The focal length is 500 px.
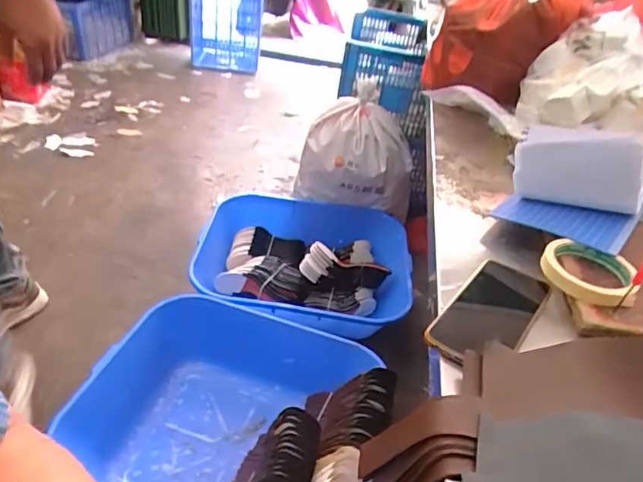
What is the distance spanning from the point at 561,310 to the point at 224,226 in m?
1.274

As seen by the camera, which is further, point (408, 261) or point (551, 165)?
point (408, 261)

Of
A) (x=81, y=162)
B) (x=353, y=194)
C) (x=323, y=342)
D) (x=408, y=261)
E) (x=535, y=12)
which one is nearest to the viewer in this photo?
(x=535, y=12)

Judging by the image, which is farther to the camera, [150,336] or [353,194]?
[353,194]

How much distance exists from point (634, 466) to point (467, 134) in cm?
63.7

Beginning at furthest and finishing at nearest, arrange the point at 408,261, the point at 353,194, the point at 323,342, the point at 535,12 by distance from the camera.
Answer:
1. the point at 353,194
2. the point at 408,261
3. the point at 323,342
4. the point at 535,12

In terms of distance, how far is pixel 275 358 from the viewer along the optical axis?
1226 mm

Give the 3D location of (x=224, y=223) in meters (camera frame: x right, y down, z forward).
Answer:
(-0.323, -0.059, 1.651)

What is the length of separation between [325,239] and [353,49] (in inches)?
25.35

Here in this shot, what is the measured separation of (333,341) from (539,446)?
0.851 meters

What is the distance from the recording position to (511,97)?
935 millimetres

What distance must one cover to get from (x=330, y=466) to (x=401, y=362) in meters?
0.424

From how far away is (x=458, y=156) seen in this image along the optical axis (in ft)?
2.640

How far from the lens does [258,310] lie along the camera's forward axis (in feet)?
4.137

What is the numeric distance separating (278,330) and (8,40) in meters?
0.811

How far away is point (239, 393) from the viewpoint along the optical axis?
1217 mm

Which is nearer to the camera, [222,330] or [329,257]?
[222,330]

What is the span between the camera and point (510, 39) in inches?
34.67

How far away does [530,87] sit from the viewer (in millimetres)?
841

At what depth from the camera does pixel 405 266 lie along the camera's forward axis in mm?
1394

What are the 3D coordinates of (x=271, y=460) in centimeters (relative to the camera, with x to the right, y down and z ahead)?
(-8.6, 38.0, 85.9)

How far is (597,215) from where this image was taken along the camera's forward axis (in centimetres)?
62.5

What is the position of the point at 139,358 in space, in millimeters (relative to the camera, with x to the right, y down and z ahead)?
(-441, 286, 1198)
